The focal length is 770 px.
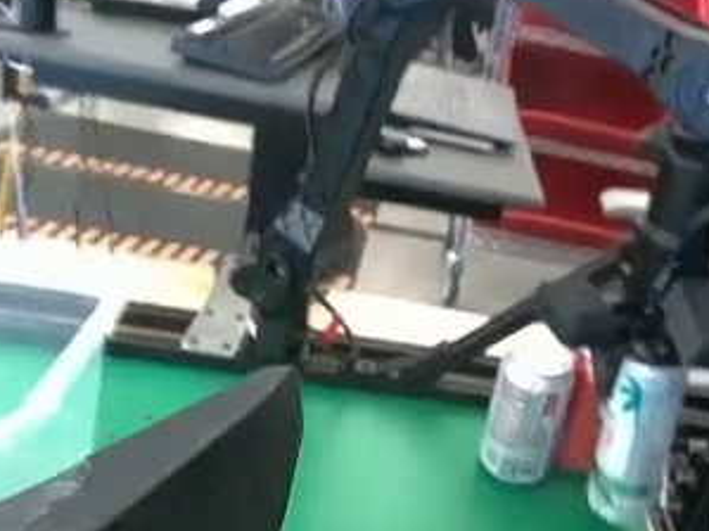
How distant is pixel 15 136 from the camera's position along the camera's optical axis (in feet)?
4.297

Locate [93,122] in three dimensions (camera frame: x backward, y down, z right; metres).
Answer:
(-3.641, -0.632, -1.121)

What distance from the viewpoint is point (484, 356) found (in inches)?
32.31

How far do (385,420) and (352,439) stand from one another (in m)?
0.041

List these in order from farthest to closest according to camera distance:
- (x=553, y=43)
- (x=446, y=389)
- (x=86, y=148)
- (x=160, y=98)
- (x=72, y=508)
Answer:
(x=86, y=148), (x=553, y=43), (x=160, y=98), (x=446, y=389), (x=72, y=508)

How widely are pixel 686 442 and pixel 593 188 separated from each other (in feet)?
6.695

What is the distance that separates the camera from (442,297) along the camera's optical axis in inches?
103.69

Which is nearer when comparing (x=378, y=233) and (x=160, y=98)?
(x=160, y=98)

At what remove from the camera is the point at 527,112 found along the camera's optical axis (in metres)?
2.582

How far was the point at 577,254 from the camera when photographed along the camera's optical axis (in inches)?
110.48

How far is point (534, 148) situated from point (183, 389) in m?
2.114

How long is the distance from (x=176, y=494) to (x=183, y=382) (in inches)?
27.47

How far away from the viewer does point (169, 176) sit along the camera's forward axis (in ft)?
10.798

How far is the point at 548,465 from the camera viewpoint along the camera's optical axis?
0.676 meters

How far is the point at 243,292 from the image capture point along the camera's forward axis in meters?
0.743

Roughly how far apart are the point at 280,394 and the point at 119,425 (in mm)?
633

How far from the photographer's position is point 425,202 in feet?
3.872

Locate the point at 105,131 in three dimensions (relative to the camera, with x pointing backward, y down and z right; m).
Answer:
(-3.600, -0.585, -1.060)

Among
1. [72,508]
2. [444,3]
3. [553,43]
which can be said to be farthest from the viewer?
[553,43]

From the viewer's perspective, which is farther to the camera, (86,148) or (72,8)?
(86,148)

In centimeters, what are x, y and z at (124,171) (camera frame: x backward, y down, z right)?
(-327.6, -37.3, -89.3)

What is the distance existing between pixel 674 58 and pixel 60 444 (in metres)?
0.485
